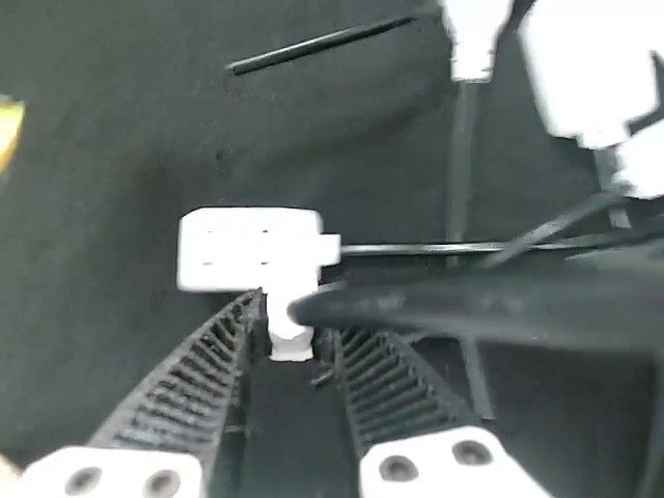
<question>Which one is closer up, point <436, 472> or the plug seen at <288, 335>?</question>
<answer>Point <436, 472>.</answer>
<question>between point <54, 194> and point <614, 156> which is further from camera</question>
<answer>Point <54, 194>.</answer>
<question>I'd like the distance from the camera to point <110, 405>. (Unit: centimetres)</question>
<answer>About 20 cm.</answer>
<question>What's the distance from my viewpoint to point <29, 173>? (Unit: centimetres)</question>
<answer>About 22 cm.</answer>
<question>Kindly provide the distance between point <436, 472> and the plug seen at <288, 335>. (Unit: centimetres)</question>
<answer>About 5 cm.</answer>
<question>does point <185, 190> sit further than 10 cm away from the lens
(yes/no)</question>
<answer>Yes.</answer>
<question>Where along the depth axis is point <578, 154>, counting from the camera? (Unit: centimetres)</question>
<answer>About 18 cm.</answer>
